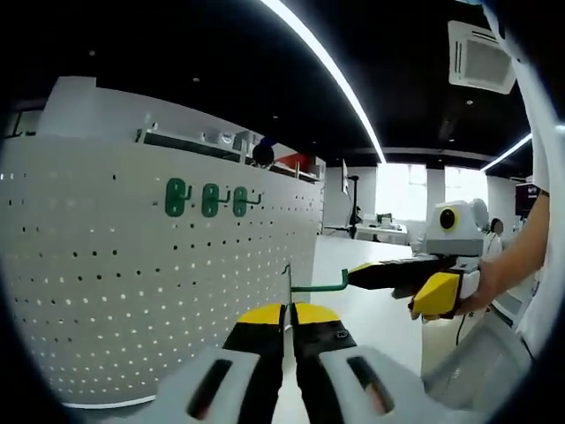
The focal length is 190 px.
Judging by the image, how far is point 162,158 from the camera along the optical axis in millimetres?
171

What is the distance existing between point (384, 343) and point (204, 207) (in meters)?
0.49

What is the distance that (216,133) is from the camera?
242.9cm

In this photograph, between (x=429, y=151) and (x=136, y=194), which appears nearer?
(x=136, y=194)

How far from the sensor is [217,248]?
0.25 m

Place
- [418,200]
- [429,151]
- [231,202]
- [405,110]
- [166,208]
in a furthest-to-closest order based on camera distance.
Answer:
[418,200]
[429,151]
[405,110]
[231,202]
[166,208]

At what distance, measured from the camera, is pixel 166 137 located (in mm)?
1758

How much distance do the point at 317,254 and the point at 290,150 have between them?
3908 millimetres

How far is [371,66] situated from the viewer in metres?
1.69

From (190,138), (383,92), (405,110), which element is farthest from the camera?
(405,110)

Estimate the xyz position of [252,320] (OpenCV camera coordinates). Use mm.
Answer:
(-16, 53, 84)

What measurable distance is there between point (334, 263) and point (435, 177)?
5516mm

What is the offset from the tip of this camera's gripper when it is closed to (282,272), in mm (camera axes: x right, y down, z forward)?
(-4, 68, 257)

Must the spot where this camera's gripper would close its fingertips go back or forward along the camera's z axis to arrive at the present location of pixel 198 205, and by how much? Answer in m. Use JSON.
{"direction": "forward", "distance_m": 0.094}

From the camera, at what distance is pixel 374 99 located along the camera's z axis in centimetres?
242.5

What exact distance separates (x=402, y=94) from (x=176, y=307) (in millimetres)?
3474

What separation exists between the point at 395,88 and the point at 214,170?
3.16 m

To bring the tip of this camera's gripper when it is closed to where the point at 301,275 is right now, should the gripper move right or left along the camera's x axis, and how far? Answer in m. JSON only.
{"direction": "right", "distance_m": 0.044}

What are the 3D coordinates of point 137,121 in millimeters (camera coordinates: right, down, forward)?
(-2005, -1284, 1691)

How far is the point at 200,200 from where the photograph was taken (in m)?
0.22

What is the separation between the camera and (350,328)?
1.381ft

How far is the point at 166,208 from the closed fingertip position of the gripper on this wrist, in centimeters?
15.7

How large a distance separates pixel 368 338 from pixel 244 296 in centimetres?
33.8

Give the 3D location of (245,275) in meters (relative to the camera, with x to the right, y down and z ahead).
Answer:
(-0.065, 0.098, 0.297)

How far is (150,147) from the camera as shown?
15.6 centimetres

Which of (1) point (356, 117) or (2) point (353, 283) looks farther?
(1) point (356, 117)

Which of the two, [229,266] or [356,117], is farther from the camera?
[356,117]
